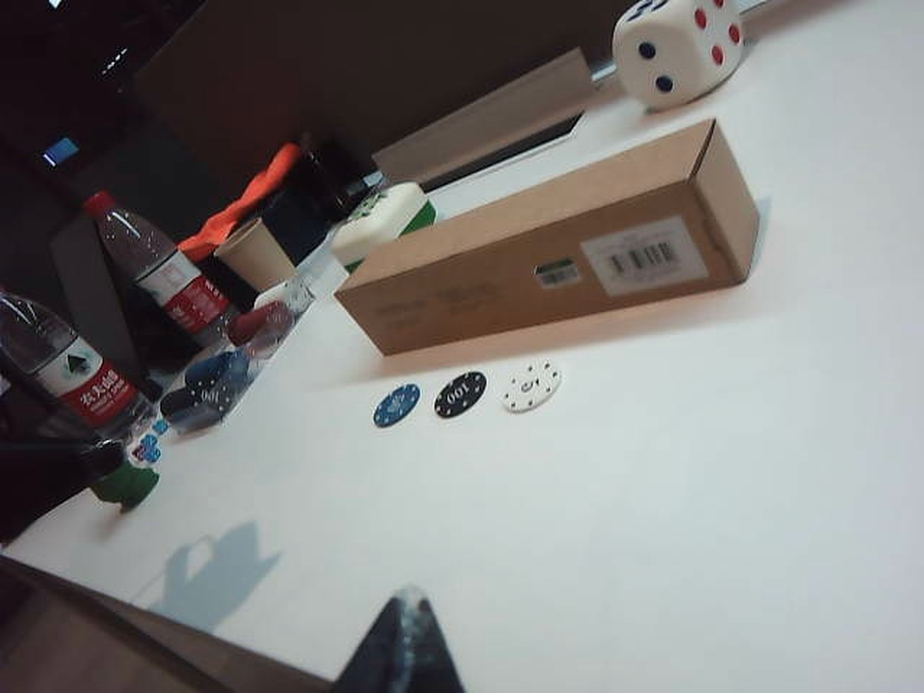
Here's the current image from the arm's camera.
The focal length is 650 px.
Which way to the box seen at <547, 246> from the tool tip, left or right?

right

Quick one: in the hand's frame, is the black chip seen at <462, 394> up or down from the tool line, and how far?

down: 16.2 cm

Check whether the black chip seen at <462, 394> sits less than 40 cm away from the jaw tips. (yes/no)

yes

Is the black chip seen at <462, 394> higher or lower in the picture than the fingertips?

higher

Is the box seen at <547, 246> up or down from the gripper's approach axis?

down

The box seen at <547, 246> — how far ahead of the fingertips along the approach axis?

29.3 cm

